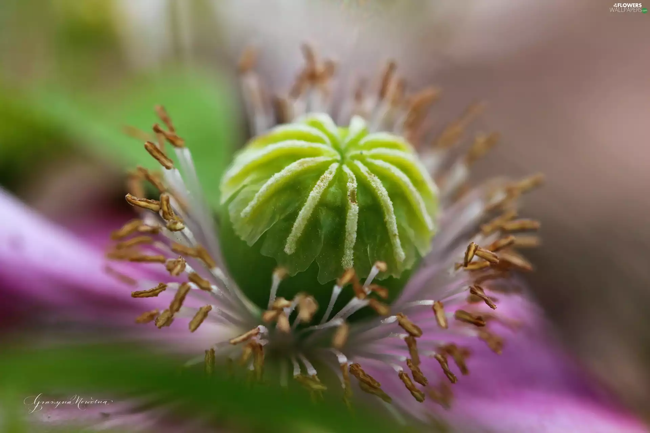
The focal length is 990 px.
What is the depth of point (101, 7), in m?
0.101
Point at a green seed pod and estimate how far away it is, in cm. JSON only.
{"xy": [331, 197], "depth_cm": 7.0}
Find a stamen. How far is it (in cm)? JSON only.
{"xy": [276, 283], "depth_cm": 7.0}
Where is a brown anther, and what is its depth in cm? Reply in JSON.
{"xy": [520, 225], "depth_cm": 7.9}
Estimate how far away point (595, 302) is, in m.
0.100
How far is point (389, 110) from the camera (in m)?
0.089
